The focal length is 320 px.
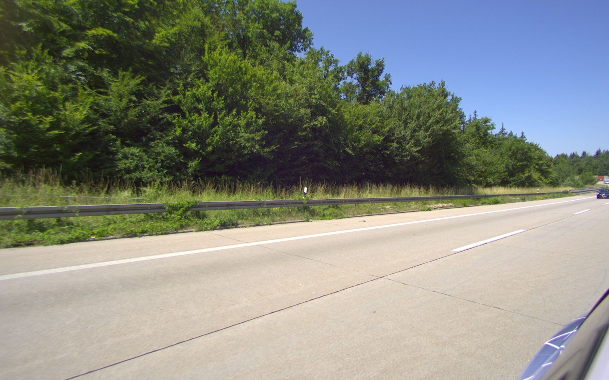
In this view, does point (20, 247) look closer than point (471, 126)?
Yes

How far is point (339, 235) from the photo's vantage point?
9527mm

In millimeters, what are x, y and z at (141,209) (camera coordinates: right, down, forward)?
(-5180, 600, 10024)

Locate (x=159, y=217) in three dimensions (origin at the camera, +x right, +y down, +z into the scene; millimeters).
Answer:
(-4745, 872, 10316)

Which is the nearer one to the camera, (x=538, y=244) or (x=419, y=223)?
(x=538, y=244)

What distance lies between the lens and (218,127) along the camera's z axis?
16.5 meters

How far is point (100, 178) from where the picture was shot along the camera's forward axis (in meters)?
13.8

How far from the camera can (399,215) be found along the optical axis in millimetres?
16652

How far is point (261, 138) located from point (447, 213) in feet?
37.4

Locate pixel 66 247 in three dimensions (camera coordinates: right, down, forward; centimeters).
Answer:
(-564, 131, 747)

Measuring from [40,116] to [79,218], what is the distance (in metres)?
6.39

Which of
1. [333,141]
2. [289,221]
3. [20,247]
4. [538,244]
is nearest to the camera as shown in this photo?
[20,247]

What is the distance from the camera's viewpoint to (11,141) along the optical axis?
37.7 feet

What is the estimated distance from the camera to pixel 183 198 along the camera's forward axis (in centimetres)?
1331

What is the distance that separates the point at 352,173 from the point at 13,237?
19051mm

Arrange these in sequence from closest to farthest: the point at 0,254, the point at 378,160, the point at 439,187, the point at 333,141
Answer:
1. the point at 0,254
2. the point at 333,141
3. the point at 378,160
4. the point at 439,187

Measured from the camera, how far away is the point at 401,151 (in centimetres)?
2598

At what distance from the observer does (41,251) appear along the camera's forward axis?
697 centimetres

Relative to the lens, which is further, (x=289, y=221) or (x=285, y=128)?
(x=285, y=128)

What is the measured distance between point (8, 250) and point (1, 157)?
23.8ft

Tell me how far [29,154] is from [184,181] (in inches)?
244

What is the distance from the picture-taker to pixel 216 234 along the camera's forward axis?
9506 millimetres

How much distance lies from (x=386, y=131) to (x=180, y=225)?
1879 cm
